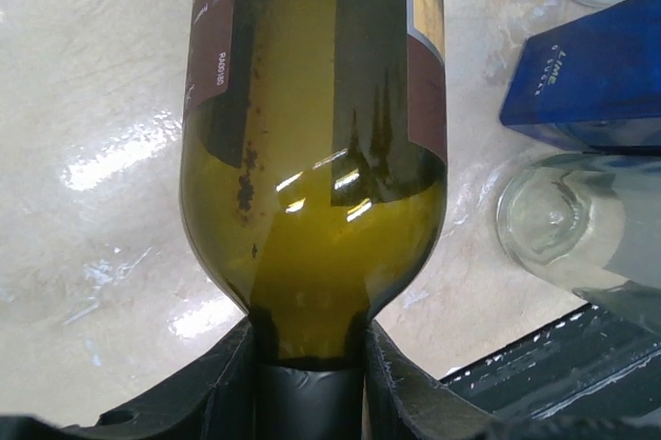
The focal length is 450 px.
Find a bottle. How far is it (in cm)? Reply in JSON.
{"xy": [315, 161], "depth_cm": 9.8}
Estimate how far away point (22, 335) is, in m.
0.28
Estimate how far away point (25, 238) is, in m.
0.27
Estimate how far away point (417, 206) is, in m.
0.11
